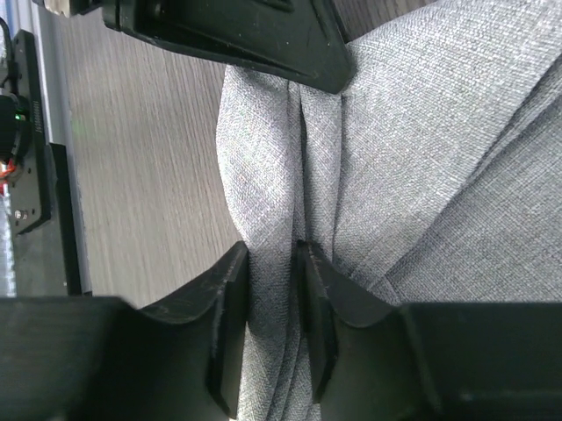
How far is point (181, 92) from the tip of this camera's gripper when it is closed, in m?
0.126

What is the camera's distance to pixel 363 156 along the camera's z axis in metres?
0.142

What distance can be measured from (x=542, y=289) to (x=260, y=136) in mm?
114

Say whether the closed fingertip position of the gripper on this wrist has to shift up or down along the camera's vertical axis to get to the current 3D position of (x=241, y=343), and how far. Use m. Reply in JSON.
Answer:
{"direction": "down", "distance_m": 0.026}

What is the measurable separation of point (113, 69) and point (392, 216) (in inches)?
9.44

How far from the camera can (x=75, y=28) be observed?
29.9 centimetres

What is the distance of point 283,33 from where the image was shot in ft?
0.404

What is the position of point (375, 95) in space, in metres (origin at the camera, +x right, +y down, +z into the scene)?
(0.037, -0.046, 0.137)

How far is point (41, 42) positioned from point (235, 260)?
1.173 feet

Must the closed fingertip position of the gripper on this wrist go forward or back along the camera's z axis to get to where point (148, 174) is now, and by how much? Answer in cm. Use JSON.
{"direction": "forward", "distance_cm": 8.1}

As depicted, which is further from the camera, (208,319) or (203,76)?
(203,76)

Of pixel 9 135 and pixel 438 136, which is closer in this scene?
pixel 438 136

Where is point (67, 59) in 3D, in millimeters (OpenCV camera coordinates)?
(-193, -136, 306)

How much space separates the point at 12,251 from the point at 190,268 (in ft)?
0.888

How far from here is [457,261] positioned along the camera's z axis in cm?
12.2

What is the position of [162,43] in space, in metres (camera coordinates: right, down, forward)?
(-0.041, -0.057, 0.116)

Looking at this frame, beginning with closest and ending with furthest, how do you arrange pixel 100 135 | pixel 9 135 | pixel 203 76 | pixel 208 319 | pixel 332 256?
pixel 208 319
pixel 332 256
pixel 203 76
pixel 100 135
pixel 9 135

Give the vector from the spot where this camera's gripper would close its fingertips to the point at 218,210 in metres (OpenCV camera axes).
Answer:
(-0.033, -0.018, 0.042)

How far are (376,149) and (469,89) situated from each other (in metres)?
0.038

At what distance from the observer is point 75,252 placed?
303 millimetres

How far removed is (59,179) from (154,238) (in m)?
0.154

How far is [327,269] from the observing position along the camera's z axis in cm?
10.8

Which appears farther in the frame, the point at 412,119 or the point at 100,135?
the point at 100,135

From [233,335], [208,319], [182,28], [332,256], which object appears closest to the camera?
[208,319]

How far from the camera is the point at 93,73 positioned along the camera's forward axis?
0.912ft

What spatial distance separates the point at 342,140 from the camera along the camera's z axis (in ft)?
0.483

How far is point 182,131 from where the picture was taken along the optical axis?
21.1cm
